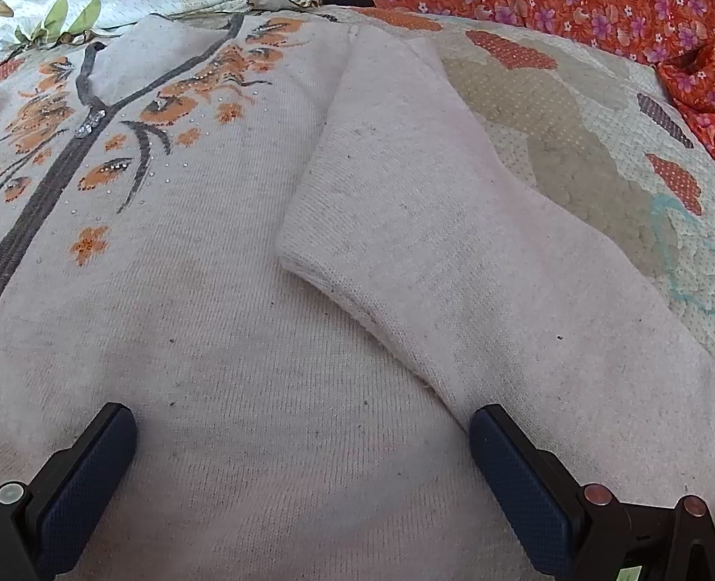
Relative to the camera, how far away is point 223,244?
0.451ft

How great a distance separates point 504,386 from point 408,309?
1.49 inches

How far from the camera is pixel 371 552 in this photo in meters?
0.088

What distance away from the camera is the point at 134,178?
0.156 meters

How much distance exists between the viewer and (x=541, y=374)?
4.57 inches

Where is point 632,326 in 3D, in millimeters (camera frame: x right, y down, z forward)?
(113, 14, 136)

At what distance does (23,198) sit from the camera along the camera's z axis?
5.79 inches

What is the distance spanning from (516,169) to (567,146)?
0.059m

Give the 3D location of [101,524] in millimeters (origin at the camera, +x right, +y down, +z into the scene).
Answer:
(-65, 63, 78)

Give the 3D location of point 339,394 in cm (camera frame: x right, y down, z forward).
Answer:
(-0.5, 2.9, 11.1)

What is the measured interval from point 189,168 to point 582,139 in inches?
9.59

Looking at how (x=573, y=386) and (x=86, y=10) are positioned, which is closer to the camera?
(x=573, y=386)

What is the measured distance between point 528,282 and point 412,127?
0.246 ft

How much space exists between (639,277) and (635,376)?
0.052 meters

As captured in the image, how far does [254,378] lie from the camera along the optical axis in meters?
0.111

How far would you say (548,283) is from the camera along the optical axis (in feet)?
0.444

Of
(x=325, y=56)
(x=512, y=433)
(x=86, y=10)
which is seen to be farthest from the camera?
(x=86, y=10)

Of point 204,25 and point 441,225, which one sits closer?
point 441,225

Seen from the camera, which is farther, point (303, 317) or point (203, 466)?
point (303, 317)

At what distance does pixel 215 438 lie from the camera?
0.324 feet

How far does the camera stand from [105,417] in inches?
3.30

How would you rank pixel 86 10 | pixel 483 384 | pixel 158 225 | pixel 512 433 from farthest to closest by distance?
pixel 86 10 → pixel 158 225 → pixel 483 384 → pixel 512 433

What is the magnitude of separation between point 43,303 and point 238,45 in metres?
0.238
